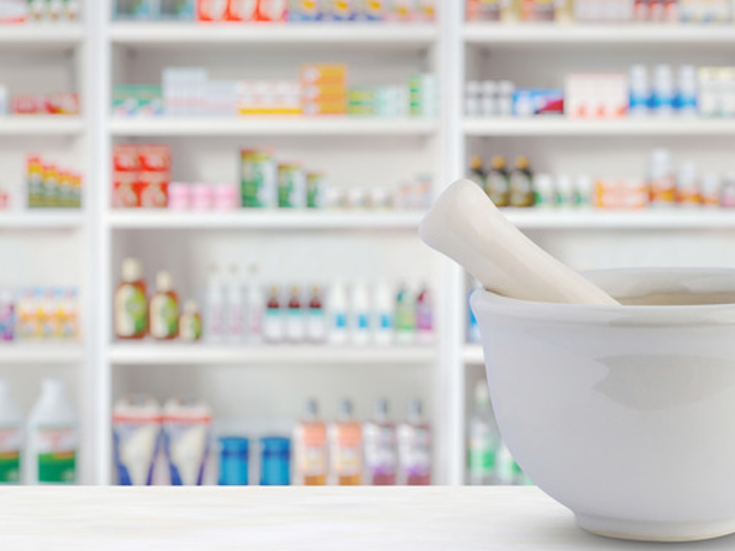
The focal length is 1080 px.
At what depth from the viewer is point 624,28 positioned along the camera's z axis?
3.42 metres

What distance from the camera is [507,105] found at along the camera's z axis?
3457 mm

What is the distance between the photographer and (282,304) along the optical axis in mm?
3546

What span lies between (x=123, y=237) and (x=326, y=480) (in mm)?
1072

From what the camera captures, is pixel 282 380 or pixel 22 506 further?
pixel 282 380

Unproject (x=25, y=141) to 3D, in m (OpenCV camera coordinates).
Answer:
(-1.20, -0.47, 3.75)

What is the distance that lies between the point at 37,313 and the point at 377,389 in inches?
47.9

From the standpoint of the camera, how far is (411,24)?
3.44 meters

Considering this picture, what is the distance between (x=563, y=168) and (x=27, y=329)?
1.92 m

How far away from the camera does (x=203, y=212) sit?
344 centimetres

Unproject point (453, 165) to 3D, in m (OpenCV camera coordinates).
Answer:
(0.27, -0.35, 3.39)

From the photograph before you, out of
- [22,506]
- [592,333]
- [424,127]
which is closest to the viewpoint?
[592,333]

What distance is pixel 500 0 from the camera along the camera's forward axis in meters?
3.47

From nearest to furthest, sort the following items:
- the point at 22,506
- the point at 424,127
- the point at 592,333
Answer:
1. the point at 592,333
2. the point at 22,506
3. the point at 424,127

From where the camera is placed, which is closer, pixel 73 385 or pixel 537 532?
pixel 537 532

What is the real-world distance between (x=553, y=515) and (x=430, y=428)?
2.91 m

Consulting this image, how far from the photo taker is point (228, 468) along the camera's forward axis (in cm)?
354

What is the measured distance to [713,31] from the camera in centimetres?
342

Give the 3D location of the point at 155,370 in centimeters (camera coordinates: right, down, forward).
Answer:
(-76, 34, 384)

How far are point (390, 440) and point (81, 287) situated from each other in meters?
1.17

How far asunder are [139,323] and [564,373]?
9.77ft

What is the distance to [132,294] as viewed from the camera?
3.52 metres

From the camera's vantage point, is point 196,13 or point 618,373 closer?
point 618,373
